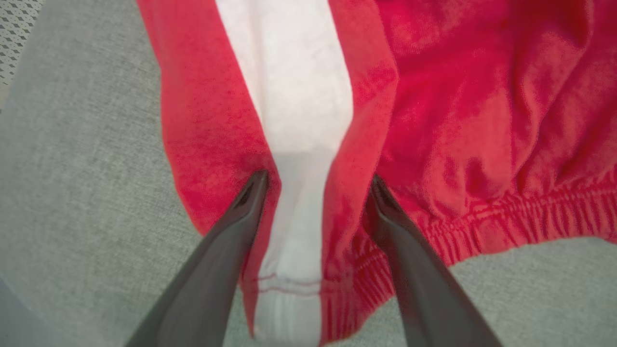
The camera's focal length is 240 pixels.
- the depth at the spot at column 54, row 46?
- 88 millimeters
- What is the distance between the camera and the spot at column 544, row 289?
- 97 millimeters
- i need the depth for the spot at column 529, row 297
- 97 millimeters
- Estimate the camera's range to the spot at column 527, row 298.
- 97 millimeters
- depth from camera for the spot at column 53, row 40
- 88 millimeters
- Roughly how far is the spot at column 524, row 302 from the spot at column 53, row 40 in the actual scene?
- 226 millimeters
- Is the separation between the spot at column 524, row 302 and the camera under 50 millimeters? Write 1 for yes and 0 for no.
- 0
